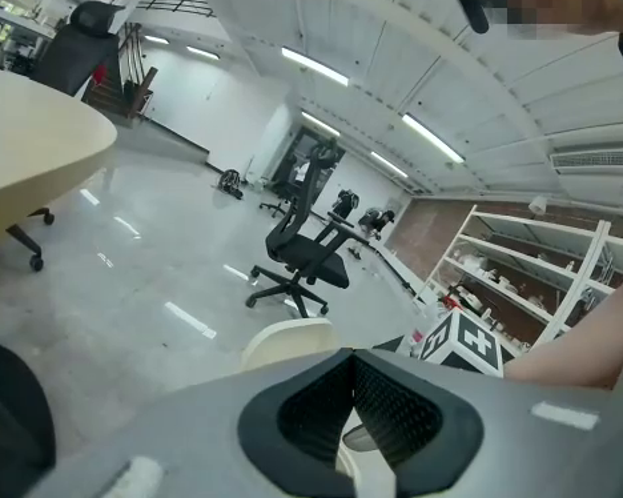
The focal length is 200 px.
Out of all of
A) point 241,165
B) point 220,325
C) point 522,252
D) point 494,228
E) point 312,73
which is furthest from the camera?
point 241,165

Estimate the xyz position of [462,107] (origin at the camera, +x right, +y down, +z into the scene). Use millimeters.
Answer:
(1916, -1929, 1844)

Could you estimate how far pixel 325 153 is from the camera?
3.533ft

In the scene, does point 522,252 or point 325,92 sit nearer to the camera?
point 522,252

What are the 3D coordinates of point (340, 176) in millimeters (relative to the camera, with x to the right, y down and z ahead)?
(781, -2094, 5515)

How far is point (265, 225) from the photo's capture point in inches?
114.73

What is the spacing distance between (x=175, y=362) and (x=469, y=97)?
11.397 feet

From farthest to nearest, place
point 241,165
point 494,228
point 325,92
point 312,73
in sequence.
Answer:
point 241,165, point 325,92, point 312,73, point 494,228

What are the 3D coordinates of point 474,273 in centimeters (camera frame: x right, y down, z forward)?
(198.2, 31.2, 194.8)

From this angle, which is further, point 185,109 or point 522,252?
point 185,109

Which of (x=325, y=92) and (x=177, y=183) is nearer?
(x=177, y=183)

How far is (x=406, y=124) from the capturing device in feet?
10.246

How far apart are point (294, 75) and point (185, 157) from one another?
2.918m

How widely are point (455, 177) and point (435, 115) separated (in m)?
1.943

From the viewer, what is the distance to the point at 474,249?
253.9 centimetres

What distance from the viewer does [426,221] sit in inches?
189.03

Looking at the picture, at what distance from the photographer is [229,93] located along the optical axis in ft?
12.746

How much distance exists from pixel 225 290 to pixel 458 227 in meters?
4.308

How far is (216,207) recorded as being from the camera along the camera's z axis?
2.496m

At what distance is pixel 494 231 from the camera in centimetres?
239.4

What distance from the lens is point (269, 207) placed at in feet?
12.457

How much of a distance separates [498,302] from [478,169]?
2.567 metres

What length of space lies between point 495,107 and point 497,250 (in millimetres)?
1768
